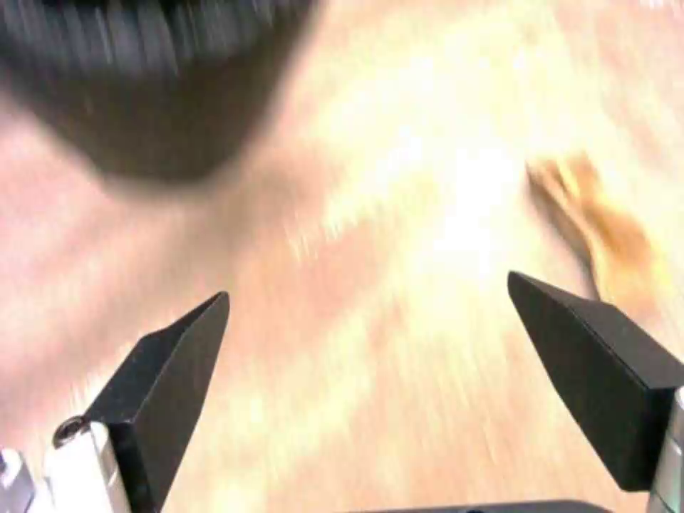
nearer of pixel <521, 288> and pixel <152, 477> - Pixel <152, 477>.
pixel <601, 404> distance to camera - 8.5cm.
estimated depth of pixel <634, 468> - 7.9cm.
